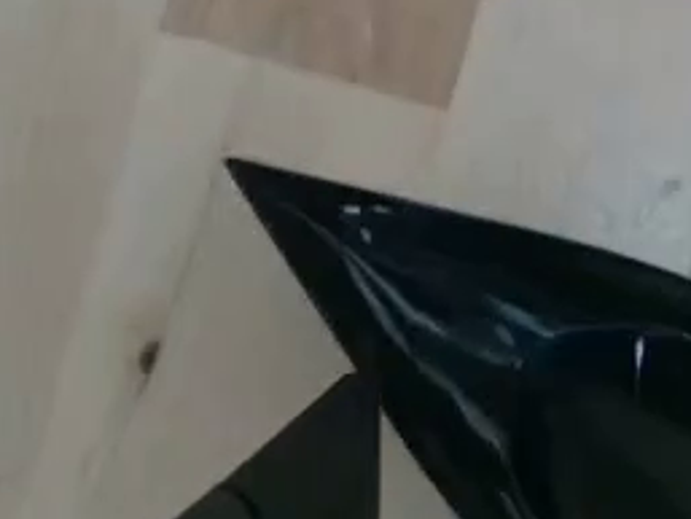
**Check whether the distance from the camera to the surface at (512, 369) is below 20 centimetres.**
Yep

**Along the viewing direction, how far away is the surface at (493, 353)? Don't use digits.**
Eleven centimetres

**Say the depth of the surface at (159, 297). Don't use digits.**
Thirteen centimetres

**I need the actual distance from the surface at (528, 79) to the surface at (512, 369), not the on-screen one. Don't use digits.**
Four centimetres

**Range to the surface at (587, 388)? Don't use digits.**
Ten centimetres

